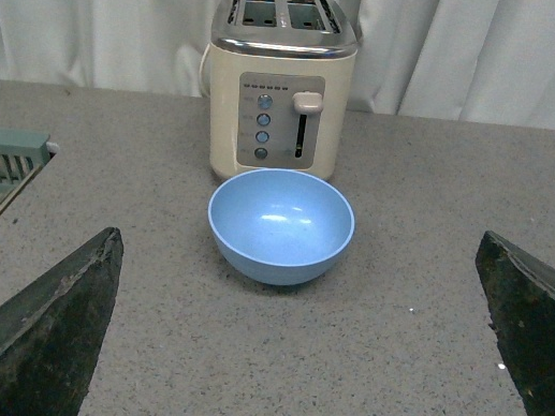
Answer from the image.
| gap fingertips the blue bowl at x=281, y=222 | 361 millimeters |
| Euclidean distance to the toaster at x=283, y=45 from fingertips | 339 millimeters |
